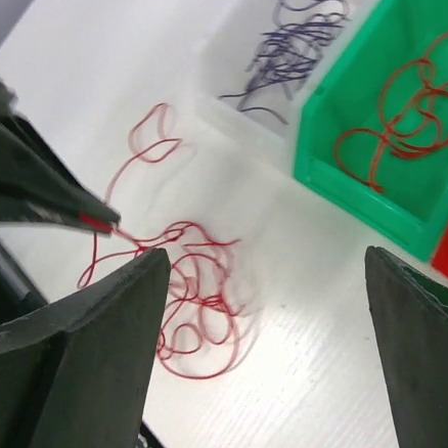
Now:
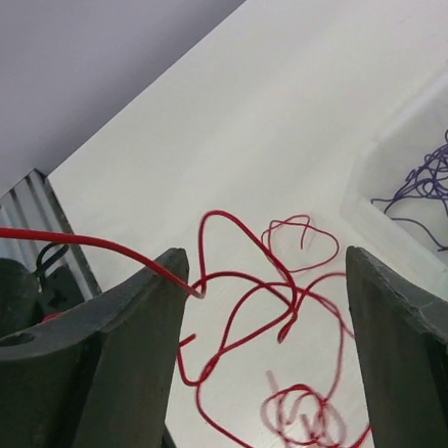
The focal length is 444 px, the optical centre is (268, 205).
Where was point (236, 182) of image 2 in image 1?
[105, 110]
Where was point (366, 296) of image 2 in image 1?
on the gripper
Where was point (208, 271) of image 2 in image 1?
hidden
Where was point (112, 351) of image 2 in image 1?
on the gripper
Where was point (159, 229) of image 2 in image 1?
hidden
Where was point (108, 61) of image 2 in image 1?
out of view
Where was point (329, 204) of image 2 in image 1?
[191, 111]
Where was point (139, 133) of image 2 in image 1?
[4, 83]
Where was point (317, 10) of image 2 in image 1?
out of view
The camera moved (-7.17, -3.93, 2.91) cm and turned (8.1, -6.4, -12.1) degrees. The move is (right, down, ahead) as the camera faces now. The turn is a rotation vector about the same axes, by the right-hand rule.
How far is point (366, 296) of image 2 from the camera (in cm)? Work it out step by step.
Same point in image 1: it moves with the camera, so can't triangulate
Depth ≈ 11.9 cm
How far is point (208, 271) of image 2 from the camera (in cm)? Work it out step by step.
Same point in image 1: hidden, so can't triangulate
Depth ≈ 44.9 cm
